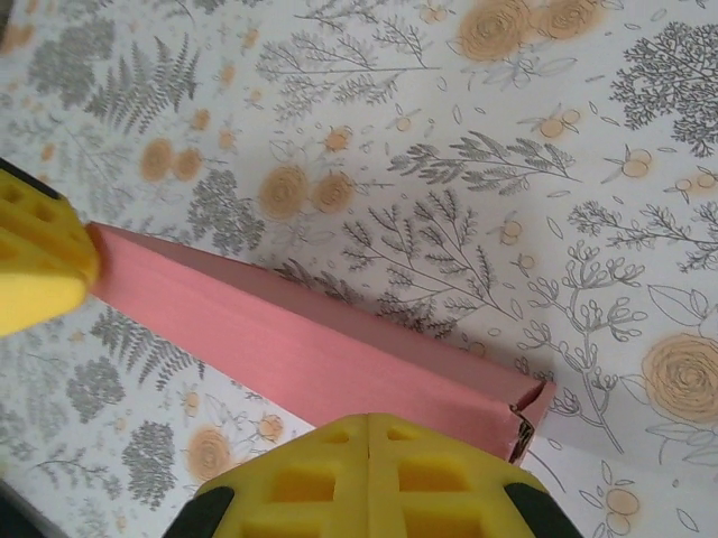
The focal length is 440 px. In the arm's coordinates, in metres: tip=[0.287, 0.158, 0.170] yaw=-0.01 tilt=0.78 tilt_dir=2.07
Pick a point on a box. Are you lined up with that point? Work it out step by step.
Box: at (314, 348)
Going straight down, the gripper lands at: (407, 422)
Gap right in the image: about -0.028 m
Gap up in the image: about 0.020 m
Image right, in the arm's axes = (cos(yaw), sin(yaw)) = (cos(-0.01), sin(-0.01)) = (1.000, -0.010)
Image up, in the arm's axes = (-sin(yaw), cos(yaw)) = (0.010, 1.000)
Move = gap right * image right + gap up * image up = -0.028 * (1.000, -0.010) + 0.020 * (0.010, 1.000) = (-0.028, 0.020) m
Target = tip + move = (0.287, 0.158) + (-0.028, 0.020) = (0.259, 0.178) m
Length of the move = sqrt((-0.028)^2 + 0.020^2) = 0.034 m
Lined up (within 0.02 m)? 0.034 >= 0.02, so no
